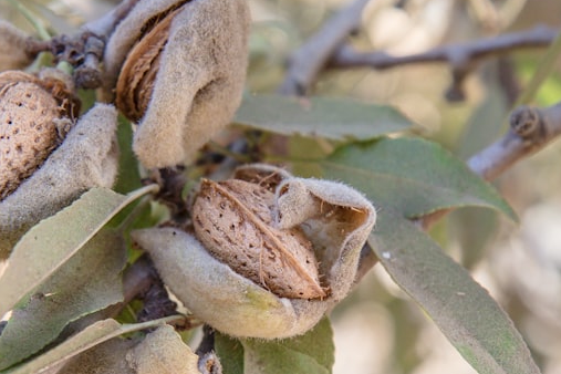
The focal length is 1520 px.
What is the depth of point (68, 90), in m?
0.291
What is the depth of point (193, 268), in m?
0.273
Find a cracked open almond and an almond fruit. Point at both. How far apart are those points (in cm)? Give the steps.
Cracked open almond: at (263, 250), depth: about 27.4 cm
Almond fruit: at (4, 141), depth: about 27.0 cm
Offset across the image: about 5.0 cm
Depth offset = 27.4 - 27.0 = 0.4 cm
Total distance = sqrt(offset across the image^2 + depth offset^2) = sqrt(5.0^2 + 0.4^2) = 5.0 cm
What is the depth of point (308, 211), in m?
0.277
